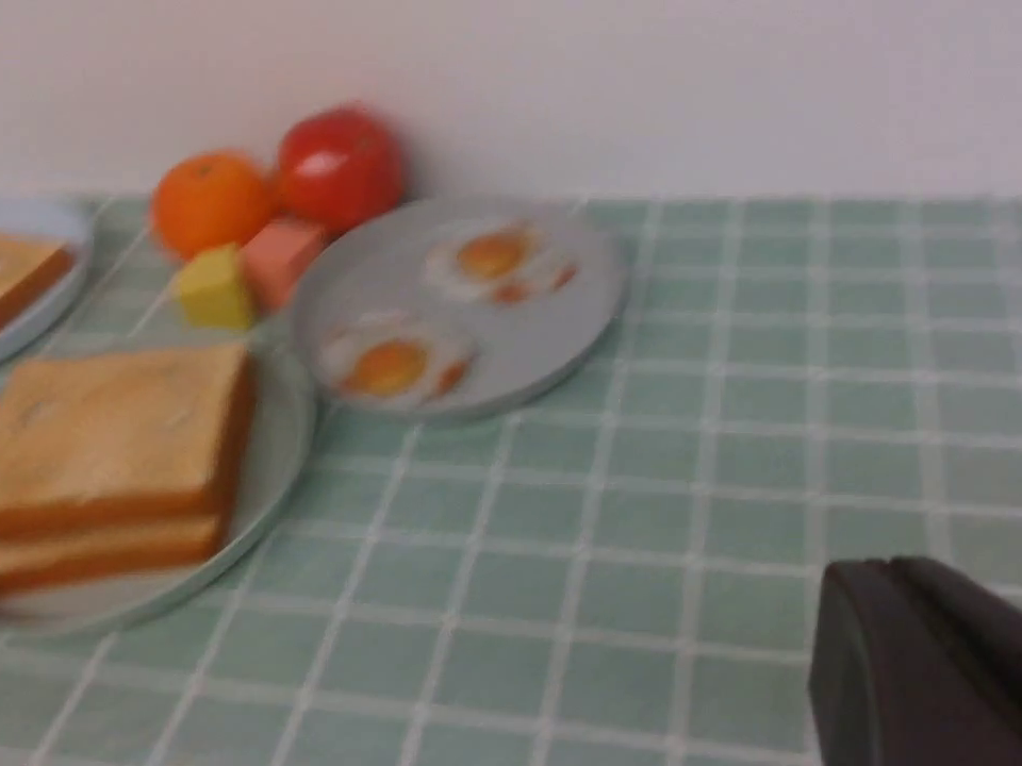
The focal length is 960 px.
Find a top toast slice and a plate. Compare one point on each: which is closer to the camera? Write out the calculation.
Top toast slice: pixel (109, 443), depth ≈ 43.4 cm
Plate: pixel (534, 336), depth ≈ 51.7 cm
Comparison: 43.4 < 51.7
Closer to the camera: top toast slice
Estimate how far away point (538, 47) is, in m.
0.554
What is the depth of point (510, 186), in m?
0.622
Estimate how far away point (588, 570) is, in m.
0.407
